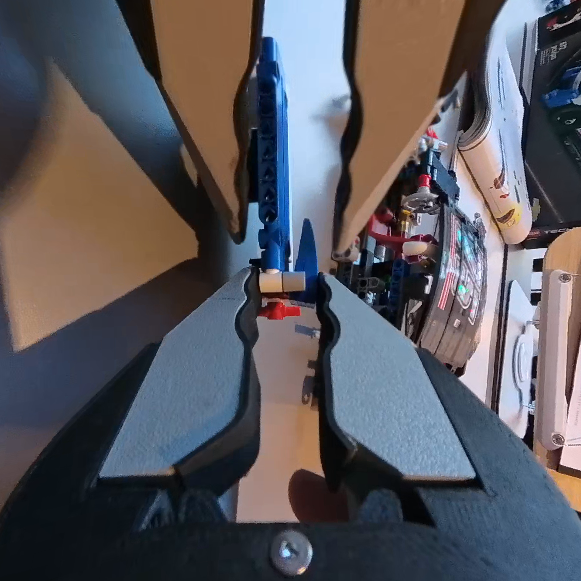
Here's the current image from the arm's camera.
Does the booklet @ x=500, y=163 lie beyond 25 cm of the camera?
yes
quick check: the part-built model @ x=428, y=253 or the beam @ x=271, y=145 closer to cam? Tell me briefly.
The beam.
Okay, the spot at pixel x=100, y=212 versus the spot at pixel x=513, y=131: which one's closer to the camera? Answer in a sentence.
It looks like the spot at pixel x=100, y=212 is nearer.
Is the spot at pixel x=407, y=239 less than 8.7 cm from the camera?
no
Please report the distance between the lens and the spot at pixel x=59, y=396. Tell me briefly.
12.2 cm, roughly.
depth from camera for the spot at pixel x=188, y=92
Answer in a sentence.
The camera is 10.0 cm from the spot at pixel x=188, y=92.
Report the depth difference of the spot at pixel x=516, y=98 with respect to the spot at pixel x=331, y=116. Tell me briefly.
by 31.6 cm
